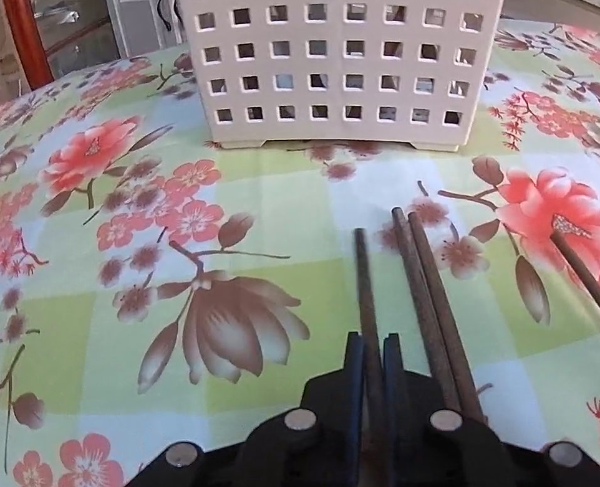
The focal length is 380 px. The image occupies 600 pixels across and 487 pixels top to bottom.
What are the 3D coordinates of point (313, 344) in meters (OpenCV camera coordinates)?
(0.004, 0.036, 0.135)

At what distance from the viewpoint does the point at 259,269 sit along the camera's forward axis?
0.16m

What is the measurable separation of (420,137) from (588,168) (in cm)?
11.0

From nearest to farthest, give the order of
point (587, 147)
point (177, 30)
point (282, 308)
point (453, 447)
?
point (453, 447), point (282, 308), point (587, 147), point (177, 30)

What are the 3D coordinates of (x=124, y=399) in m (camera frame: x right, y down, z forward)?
(-0.069, 0.057, 0.127)

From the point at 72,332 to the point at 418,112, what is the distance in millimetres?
196

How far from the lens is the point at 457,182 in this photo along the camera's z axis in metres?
0.18

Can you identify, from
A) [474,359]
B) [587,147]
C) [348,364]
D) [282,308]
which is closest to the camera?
[348,364]

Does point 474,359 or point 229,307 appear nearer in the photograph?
point 474,359

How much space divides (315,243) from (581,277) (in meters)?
0.12

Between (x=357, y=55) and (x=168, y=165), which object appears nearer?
(x=357, y=55)

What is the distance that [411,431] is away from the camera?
7.5 cm

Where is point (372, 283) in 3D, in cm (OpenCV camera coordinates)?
(2.8, 1.5, 14.8)

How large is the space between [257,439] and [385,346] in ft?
0.17

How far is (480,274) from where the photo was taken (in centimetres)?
14.5

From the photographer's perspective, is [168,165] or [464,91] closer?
[464,91]

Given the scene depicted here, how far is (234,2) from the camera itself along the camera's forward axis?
144 mm

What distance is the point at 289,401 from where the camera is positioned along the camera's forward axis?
122 mm

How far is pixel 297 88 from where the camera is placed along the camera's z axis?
17.7cm

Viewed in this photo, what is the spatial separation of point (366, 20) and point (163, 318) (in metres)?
0.15

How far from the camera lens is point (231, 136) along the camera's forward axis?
0.672ft

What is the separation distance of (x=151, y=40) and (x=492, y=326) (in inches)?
44.26

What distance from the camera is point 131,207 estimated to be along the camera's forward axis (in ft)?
0.63
